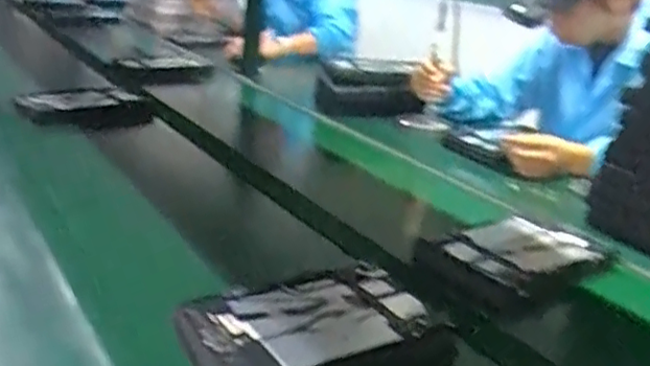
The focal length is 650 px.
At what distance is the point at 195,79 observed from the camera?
174.8cm

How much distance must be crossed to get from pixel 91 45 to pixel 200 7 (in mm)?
456

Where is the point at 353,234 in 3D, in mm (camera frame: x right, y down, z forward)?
(52, 93, 1173)

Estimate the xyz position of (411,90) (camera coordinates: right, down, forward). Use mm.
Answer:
(186, -199, 1404)

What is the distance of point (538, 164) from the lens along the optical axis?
1.145 meters

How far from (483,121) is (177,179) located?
0.694 meters

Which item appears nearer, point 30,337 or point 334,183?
point 30,337

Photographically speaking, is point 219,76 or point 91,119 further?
point 219,76

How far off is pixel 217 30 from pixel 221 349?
167.6 centimetres

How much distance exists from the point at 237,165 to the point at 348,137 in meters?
0.325

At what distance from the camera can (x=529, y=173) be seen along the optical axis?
115.8 centimetres

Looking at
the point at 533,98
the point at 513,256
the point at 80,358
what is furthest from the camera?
the point at 533,98

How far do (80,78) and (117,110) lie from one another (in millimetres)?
160

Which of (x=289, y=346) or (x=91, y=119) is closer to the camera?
(x=289, y=346)

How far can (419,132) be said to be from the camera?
1416 mm

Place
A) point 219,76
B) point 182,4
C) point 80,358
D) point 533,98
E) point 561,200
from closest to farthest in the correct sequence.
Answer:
point 80,358 < point 561,200 < point 533,98 < point 219,76 < point 182,4

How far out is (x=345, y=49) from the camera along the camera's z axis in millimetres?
2265

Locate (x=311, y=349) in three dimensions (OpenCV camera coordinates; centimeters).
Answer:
(-1.2, 15.3, 60.0)

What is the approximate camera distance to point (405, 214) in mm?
1532

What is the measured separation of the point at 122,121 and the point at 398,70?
0.603 meters

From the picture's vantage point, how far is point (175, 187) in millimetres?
1283

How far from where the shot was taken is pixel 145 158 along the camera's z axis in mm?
1239

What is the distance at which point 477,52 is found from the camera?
5.021ft
